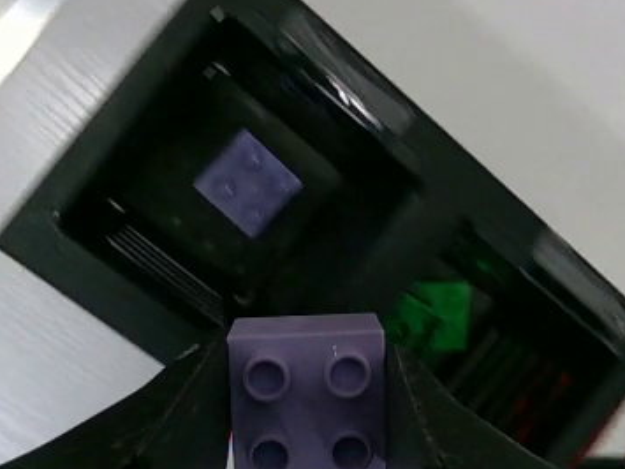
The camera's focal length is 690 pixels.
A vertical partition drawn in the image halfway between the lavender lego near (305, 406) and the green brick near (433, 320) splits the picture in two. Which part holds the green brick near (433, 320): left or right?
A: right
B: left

A

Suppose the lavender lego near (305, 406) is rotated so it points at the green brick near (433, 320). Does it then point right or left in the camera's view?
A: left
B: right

B

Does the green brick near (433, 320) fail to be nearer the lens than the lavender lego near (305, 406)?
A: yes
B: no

A

